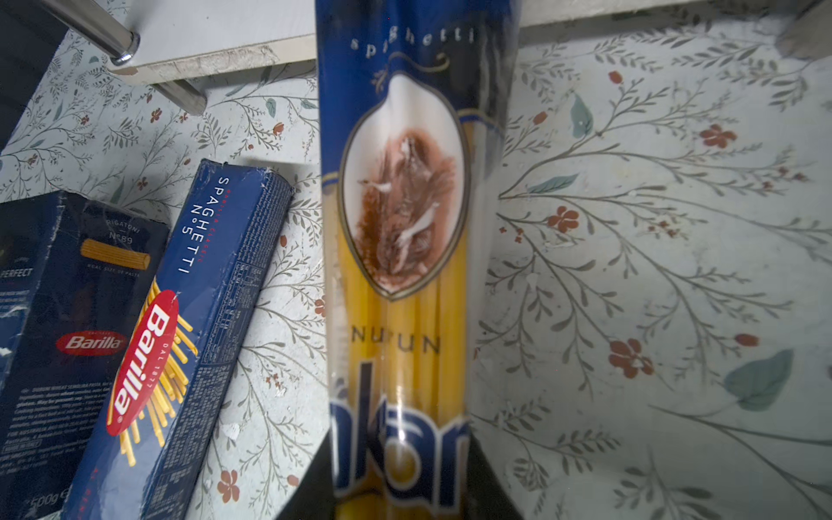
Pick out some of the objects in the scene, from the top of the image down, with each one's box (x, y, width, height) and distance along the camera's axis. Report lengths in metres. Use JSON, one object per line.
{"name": "white shelf", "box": [110, 0, 575, 84], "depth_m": 0.222}
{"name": "dark blue pasta box", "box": [61, 160, 232, 360], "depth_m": 0.170}

